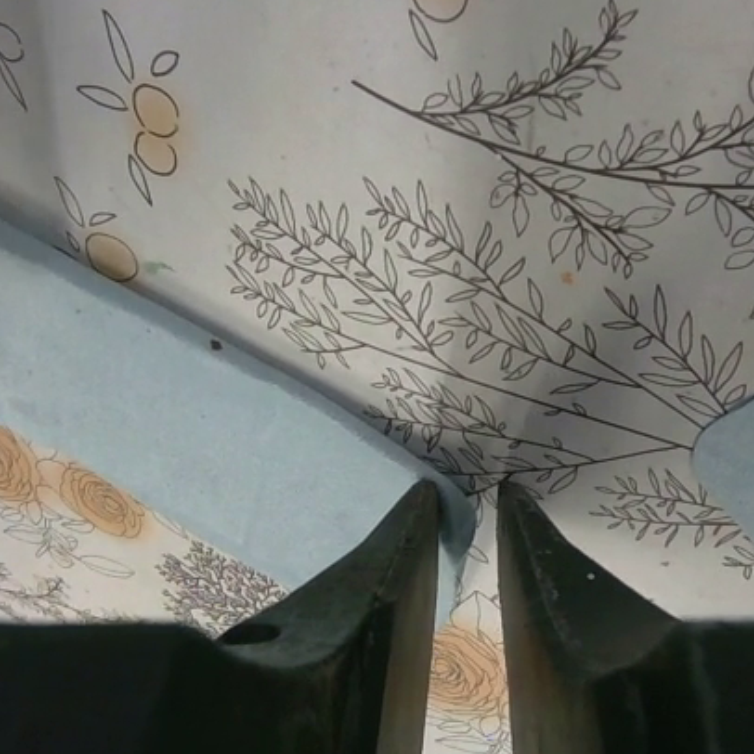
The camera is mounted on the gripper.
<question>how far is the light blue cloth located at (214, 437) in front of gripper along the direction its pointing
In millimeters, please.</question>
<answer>23</answer>
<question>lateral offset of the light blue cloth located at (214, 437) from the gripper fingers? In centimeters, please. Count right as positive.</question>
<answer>-5.8</answer>
